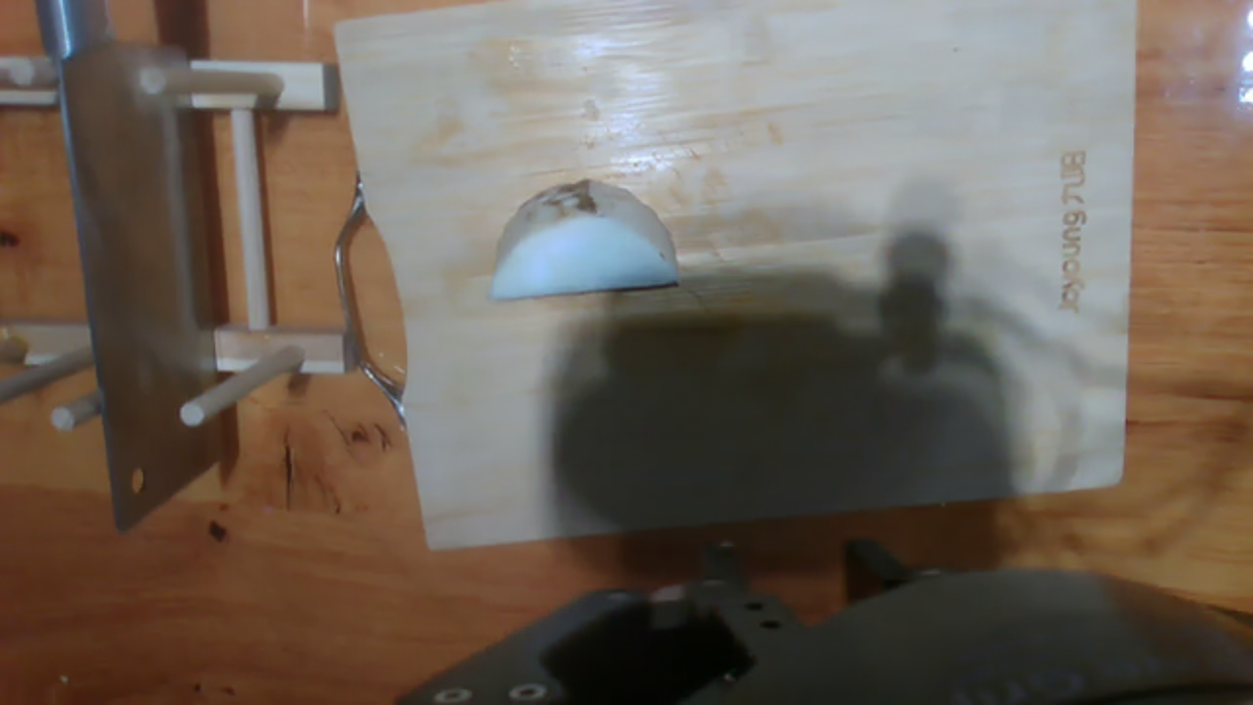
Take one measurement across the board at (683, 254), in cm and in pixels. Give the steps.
Real span ≈ 32.4 cm
Edges: (399, 281), (1130, 214)
Apparent span = √((1130 − 399)² + (281 − 214)²) = 734 px
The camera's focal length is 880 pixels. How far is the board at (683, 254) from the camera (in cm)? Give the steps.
Depth = focal length × real span ÷ apparent span = 880 × 32.4 ÷ 734 = 38.8 cm
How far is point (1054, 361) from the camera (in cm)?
40.4
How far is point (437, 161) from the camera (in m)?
0.383
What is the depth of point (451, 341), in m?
0.405
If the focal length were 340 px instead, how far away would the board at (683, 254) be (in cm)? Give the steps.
Depth = focal length × real span ÷ apparent span = 340 × 32.4 ÷ 734 = 15.0 cm
